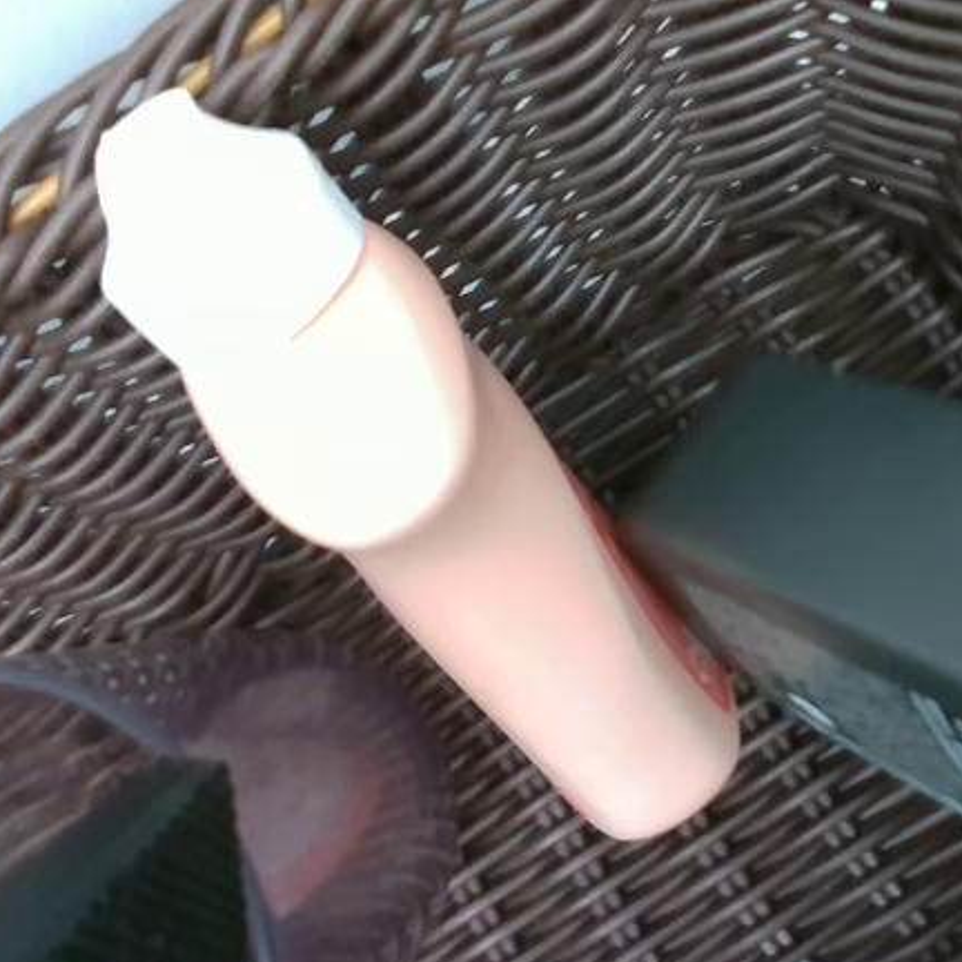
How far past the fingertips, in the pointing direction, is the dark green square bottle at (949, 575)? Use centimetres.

3.2

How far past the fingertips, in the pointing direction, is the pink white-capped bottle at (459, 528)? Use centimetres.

5.1

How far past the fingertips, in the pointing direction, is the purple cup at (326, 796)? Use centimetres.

4.9

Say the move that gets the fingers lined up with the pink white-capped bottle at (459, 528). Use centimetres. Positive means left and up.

2.4, 0.3

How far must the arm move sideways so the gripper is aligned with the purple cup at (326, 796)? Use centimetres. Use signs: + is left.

4.3

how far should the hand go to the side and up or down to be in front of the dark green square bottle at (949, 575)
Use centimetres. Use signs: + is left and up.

-3.3, 0.6

